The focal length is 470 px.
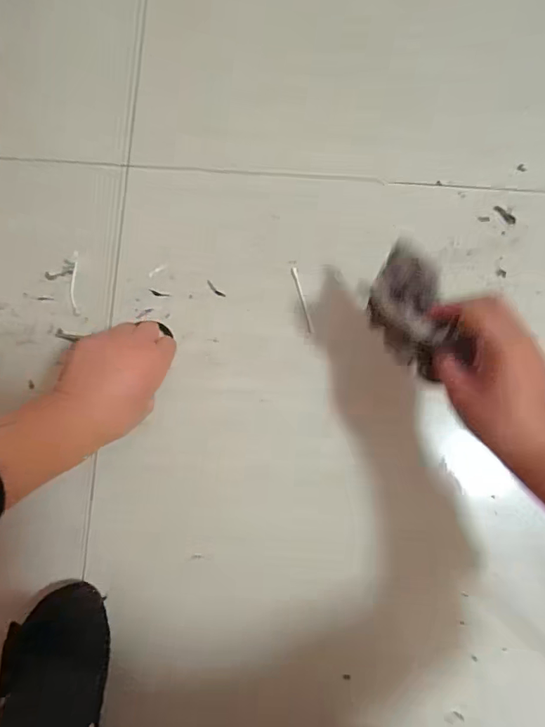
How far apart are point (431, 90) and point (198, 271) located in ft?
1.184

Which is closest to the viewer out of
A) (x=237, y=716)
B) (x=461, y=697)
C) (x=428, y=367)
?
(x=428, y=367)

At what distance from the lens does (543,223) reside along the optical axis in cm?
49.5

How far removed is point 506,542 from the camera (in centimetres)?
46.6

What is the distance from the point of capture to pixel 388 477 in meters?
0.514

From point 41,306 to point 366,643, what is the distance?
0.493 metres

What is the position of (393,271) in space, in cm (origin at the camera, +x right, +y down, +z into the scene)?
(10.3, -7.9, 40.0)

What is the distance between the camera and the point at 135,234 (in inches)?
19.95

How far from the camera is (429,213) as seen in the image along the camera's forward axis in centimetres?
50.8

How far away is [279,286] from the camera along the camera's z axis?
0.499 m

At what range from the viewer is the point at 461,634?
46.2cm

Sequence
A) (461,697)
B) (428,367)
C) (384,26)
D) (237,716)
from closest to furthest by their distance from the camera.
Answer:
(428,367), (461,697), (237,716), (384,26)

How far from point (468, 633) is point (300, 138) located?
0.622m

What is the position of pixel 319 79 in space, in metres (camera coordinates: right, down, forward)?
(0.061, -0.373, 0.614)

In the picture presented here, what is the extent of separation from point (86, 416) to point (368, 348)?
0.947ft

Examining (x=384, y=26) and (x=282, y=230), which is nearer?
(x=282, y=230)

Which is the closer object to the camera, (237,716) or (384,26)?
(237,716)

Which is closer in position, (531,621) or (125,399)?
(125,399)

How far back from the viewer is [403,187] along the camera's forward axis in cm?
50.5

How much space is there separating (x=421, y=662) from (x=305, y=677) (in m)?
0.126

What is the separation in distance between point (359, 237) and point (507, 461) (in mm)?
278

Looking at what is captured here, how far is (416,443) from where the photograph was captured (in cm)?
50.1

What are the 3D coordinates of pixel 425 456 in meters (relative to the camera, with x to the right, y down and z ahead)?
(0.162, 0.098, 0.500)
